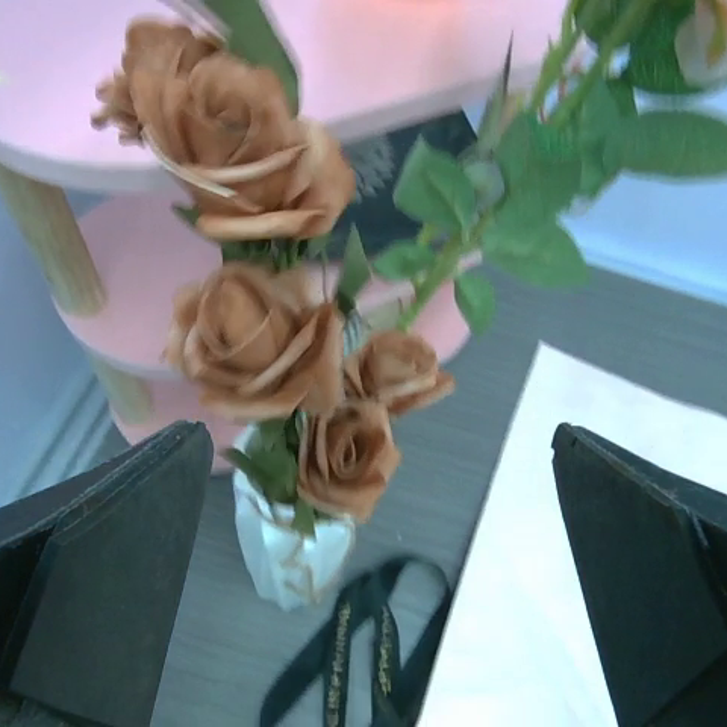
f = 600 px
Figure out whether the white vase at [293, 567] lies left or right of the hand.
Left

Figure out whether the paper at [518, 662] lies left or right of the hand.
Right

Quick sanity check: is the black ribbon at [400, 682] closer than 50 centimeters to the end effector tips?
Yes

Along the approach axis, how far is the white vase at [293, 567] ahead of the jaws? Measure in cm.
About 5 centimeters

